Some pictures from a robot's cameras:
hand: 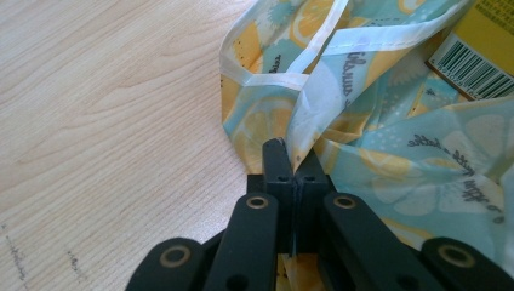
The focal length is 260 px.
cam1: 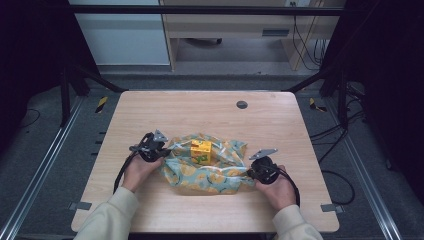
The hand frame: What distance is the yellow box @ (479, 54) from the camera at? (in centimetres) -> 10.8 cm
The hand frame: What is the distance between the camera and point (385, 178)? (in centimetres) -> 9.7 cm
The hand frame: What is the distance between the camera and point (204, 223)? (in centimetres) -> 11.6 cm
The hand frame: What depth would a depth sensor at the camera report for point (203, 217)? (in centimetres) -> 11.7 cm
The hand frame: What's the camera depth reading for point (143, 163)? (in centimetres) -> 12.9 cm
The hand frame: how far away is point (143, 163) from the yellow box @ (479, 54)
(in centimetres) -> 15.6 cm
